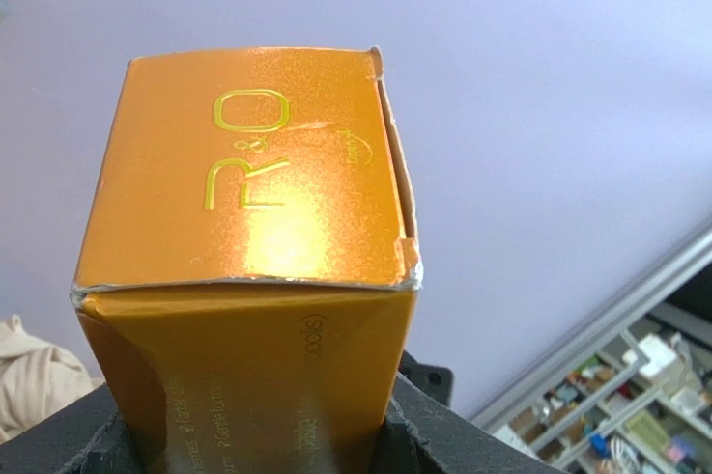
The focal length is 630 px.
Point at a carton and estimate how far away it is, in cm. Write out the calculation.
Position in the image: (249, 267)
Endpoints: (86, 333), (405, 333)
Apparent size = 405 - 86 = 319 px
Actual size ≈ 4.4 cm
Distance from the camera = focal length * actual size / apparent size = 630 * 4.4 / 319 = 8.7 cm
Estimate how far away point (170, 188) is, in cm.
9.3
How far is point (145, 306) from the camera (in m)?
0.083
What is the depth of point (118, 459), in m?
0.100
